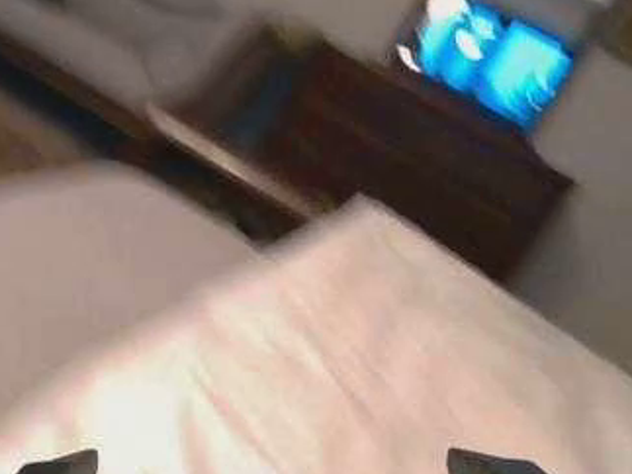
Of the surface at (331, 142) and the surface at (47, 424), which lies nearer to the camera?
Should be the surface at (47, 424).

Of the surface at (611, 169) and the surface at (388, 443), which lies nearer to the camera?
Should be the surface at (388, 443).

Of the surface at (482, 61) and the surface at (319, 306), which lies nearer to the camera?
Should be the surface at (319, 306).

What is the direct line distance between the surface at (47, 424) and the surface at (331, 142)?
The distance is about 262 centimeters.

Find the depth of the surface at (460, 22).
I'd say 334 centimeters.

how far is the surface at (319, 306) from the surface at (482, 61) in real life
It's about 263 centimeters.

